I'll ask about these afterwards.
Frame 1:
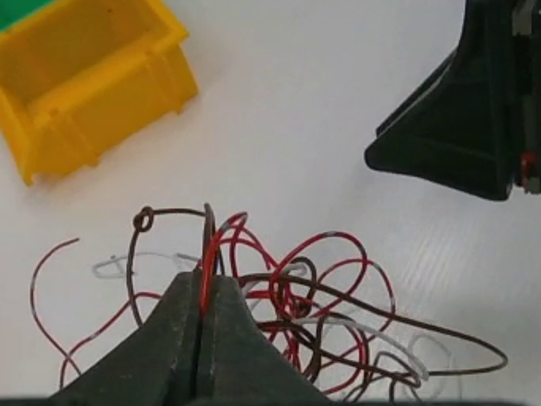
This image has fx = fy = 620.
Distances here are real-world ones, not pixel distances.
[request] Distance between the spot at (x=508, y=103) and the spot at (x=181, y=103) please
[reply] ~33.5 cm
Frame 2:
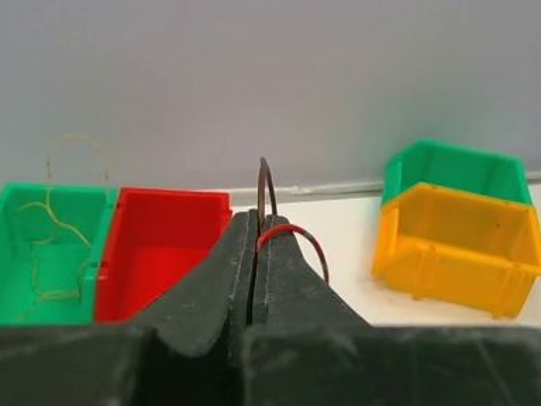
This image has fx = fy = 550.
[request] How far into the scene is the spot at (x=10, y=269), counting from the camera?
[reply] Around 58.7 cm.
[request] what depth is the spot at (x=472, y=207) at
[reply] About 66.3 cm from the camera.
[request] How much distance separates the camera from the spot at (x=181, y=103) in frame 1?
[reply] Roughly 54.5 cm.
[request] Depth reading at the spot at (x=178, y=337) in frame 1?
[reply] The camera is 10.0 cm from the spot at (x=178, y=337) in frame 1.
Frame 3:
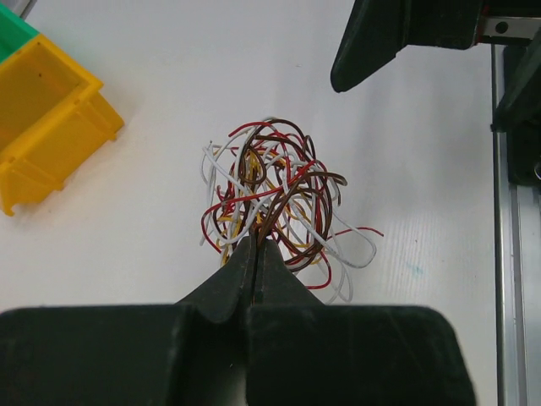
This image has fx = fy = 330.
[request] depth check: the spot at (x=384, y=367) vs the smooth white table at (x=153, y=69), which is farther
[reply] The farther one is the smooth white table at (x=153, y=69).
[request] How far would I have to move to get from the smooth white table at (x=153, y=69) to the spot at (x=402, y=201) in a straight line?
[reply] Just about 37.8 cm.
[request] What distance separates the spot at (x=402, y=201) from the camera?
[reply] Maybe 36.4 cm.
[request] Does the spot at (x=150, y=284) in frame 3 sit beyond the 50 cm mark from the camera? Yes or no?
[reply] No.
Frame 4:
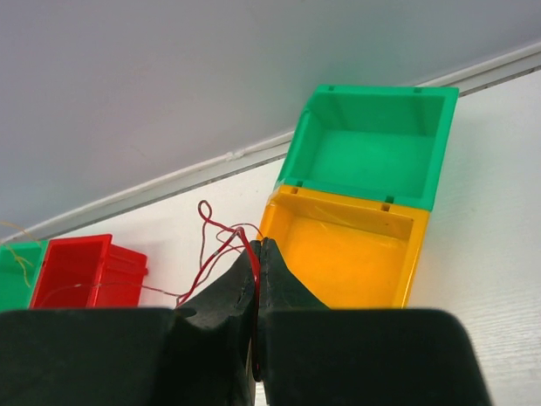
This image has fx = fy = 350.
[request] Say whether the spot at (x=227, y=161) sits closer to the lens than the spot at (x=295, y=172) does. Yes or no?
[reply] No.
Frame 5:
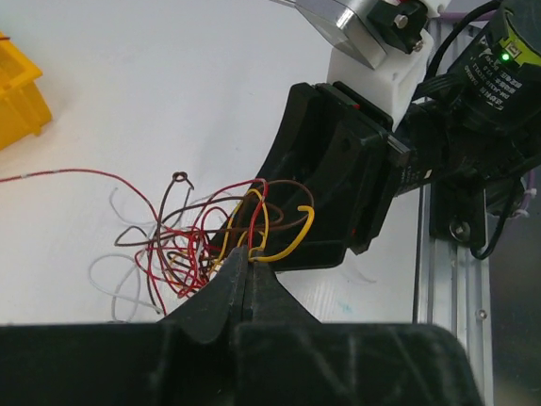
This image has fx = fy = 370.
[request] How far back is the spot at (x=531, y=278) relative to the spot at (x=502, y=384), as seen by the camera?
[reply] The gap is 6.9 cm.
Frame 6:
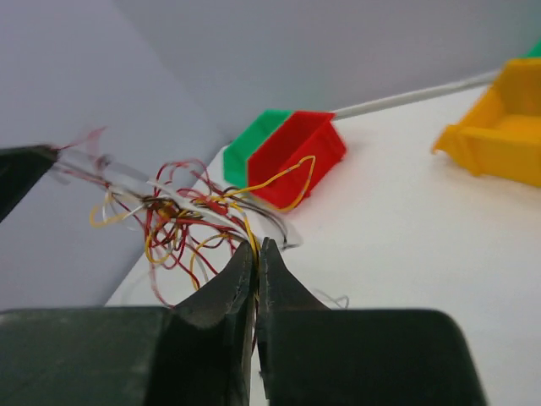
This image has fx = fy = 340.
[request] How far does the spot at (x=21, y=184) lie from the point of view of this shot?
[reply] It's roughly 28.8 cm from the lens.
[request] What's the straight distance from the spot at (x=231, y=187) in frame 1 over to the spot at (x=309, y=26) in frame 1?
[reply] About 18.2 cm.
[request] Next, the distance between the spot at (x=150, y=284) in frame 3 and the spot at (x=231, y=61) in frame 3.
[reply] Straight line: 31.2 cm.
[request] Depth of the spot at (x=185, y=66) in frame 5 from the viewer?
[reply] 49.5 cm.
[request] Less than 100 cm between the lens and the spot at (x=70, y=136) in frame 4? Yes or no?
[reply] Yes.
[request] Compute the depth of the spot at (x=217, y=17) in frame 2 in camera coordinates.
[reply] Maybe 62.4 cm.
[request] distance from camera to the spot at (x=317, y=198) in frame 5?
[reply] 20.8 cm, roughly.
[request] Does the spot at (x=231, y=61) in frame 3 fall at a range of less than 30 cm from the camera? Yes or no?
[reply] No.
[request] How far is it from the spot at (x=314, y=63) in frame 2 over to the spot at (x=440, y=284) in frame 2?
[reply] Around 30.6 cm, point to point.
